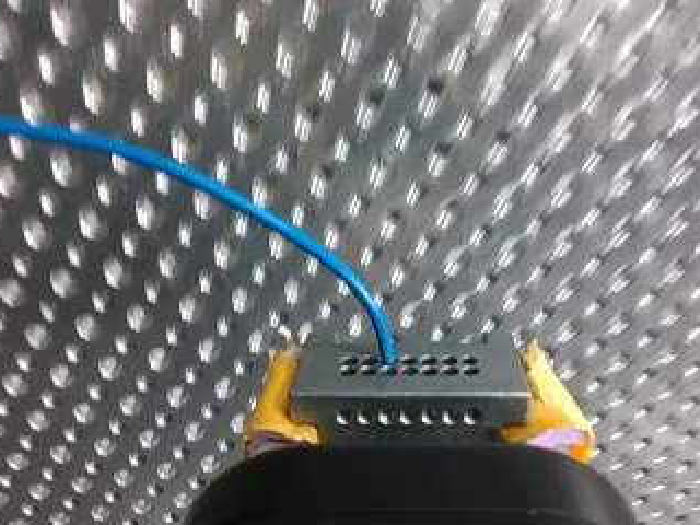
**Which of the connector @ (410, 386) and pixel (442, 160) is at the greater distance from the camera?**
Pixel (442, 160).

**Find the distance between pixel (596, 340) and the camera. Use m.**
That's 0.258 meters.

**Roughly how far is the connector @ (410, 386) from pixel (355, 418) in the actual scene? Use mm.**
Estimated: 11 millimeters.

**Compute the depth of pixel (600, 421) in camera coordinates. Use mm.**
Depth: 280 millimeters.

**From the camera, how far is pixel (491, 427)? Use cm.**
Pixel (491, 427) sits about 11.3 centimeters away.

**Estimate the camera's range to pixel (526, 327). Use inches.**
Estimated at 9.9 inches.

